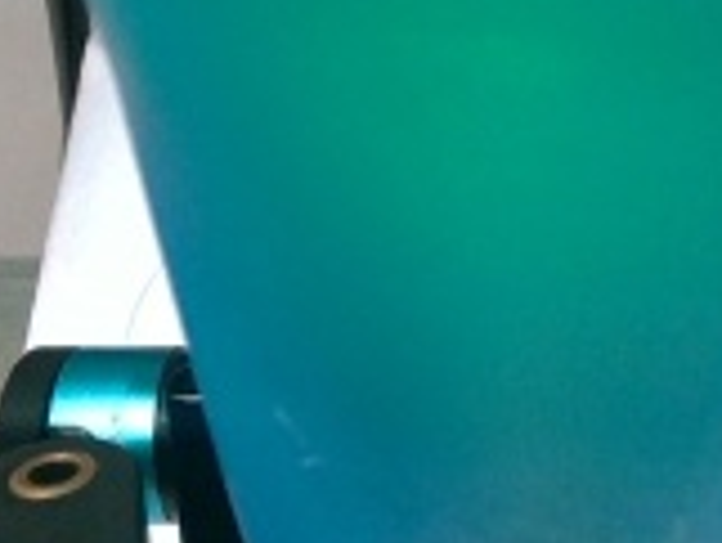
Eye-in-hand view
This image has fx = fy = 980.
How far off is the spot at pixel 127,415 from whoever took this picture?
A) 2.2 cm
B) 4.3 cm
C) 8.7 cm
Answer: C) 8.7 cm
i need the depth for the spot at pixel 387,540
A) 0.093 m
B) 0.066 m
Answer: B) 0.066 m
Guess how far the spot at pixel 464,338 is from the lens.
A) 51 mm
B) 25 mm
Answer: A) 51 mm
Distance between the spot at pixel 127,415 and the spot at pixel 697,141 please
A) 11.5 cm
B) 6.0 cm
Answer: B) 6.0 cm
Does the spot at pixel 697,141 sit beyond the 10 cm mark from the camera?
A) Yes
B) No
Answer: B) No
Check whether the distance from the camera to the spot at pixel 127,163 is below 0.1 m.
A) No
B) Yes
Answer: A) No
